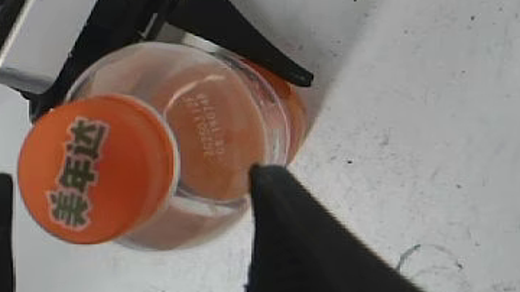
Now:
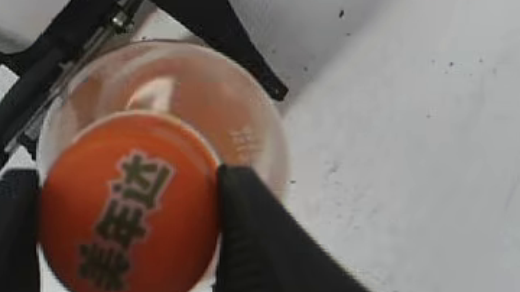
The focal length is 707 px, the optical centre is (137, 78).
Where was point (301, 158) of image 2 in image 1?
[350, 139]
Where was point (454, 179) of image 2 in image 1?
[503, 128]
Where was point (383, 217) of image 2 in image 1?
[443, 179]
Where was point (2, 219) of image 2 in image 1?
on the gripper
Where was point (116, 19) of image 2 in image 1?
hidden
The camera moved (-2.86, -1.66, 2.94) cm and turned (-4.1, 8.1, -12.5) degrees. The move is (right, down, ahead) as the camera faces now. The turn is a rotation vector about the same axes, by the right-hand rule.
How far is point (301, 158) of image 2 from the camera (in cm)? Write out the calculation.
Match in image 1: (350, 139)
Lens distortion: small
Without the rotation = (350, 139) rotated by (4.1, -8.1, 12.5) degrees = (233, 120)
Parallax in x = 233 − 301 = -68 px
Pixels from centre = 233 − 137 = 96 px
Depth = (focal length × move right − pixels from centre × move ahead) / parallax = (707 × (-2.86) − 96 × 2.94) / (-68) = (-2022.02 − 282.24) / (-68) = -2304.26 / (-68) = 33.9 cm
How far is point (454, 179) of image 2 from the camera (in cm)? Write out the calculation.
Match in image 1: (503, 128)
Lens distortion: small
Without the rotation = (503, 128) rotated by (4.1, -8.1, 12.5) degrees = (371, 139)
Parallax in x = 371 − 454 = -83 px
Pixels from centre = 371 − 137 = 234 px
Depth = (focal length × move right − pixels from centre × move ahead) / parallax = (707 × (-2.86) − 234 × 2.94) / (-83) = (-2022.02 − 687.96) / (-83) = -2709.98 / (-83) = 32.7 cm
